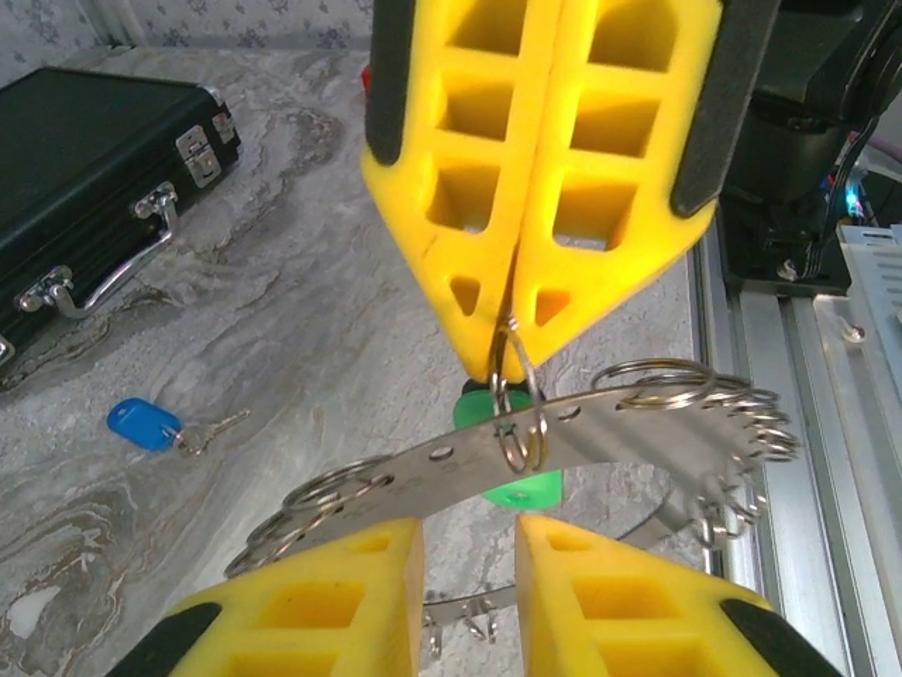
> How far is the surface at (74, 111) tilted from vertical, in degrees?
89
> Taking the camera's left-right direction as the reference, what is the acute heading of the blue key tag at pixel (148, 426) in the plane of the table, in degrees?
27
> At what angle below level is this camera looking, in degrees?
49
